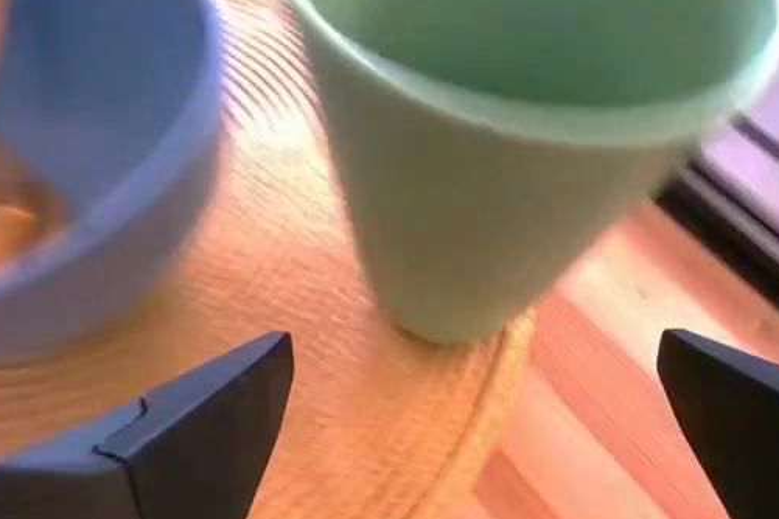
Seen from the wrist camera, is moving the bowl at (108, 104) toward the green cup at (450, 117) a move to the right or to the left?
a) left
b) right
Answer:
b)
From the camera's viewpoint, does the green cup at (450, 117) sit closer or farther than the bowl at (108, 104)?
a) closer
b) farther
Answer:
a)
